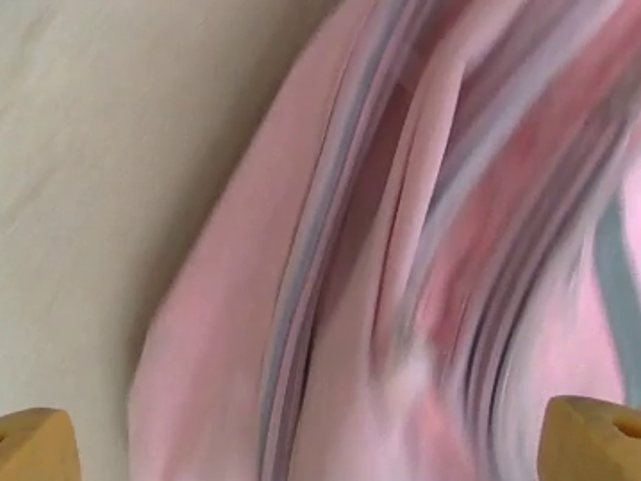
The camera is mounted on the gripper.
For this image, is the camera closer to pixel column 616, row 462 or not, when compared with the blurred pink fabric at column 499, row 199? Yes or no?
Yes.
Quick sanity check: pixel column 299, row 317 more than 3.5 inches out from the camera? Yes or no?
Yes.
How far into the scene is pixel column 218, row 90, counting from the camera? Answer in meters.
Somewhere near 0.179 meters.
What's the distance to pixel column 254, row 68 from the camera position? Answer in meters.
I'd estimate 0.183 meters.
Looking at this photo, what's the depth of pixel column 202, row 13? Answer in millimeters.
The depth is 166 millimeters.
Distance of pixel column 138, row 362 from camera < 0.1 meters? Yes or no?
No.
